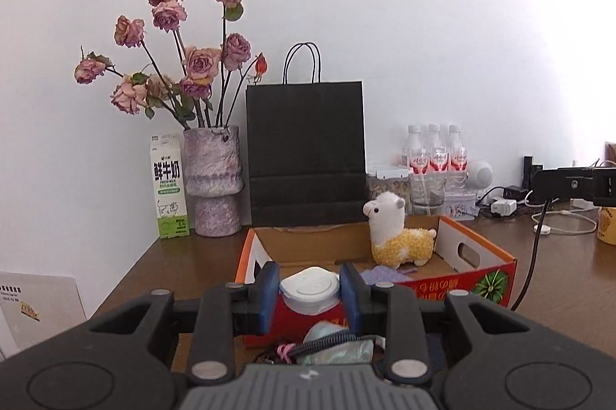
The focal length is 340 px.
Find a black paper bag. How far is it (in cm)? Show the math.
Location: (307, 150)
Endpoints: (247, 157), (364, 152)
Apparent span = √((364 − 247)² + (157 − 152)²) = 117 px
Physical span ≈ 25.3 cm
Depth = focal length × physical span / apparent span = 340 × 25.3 / 117 = 73.5 cm
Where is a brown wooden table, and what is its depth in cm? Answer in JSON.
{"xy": [556, 278], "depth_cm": 41.8}
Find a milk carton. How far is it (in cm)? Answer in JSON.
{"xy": [168, 191], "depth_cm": 72.2}
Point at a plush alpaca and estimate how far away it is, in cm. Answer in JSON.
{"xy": [398, 235], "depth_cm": 51.8}
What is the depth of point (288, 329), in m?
0.34
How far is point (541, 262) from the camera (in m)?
0.49
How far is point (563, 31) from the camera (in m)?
0.87
